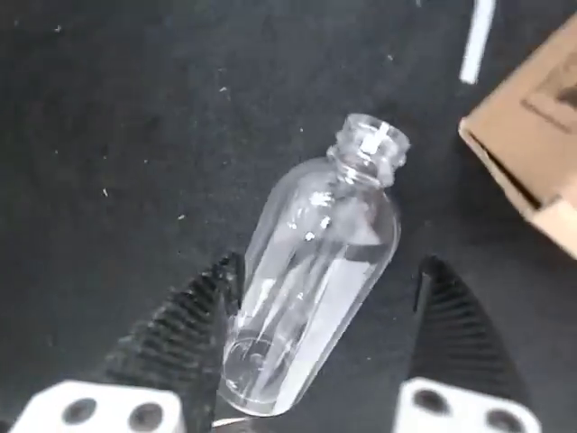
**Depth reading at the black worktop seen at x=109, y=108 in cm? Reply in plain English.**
13.3 centimetres or so.

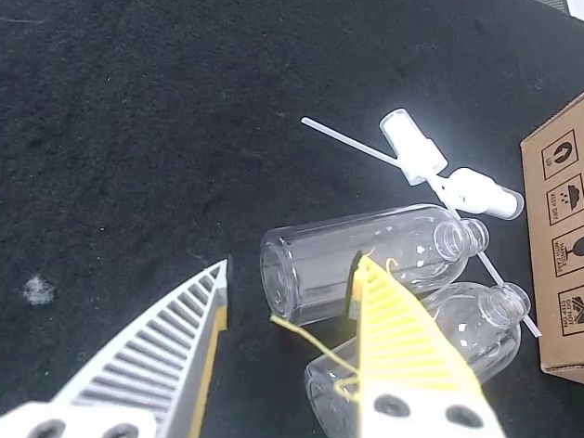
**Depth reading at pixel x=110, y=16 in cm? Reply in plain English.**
23.8 centimetres or so.

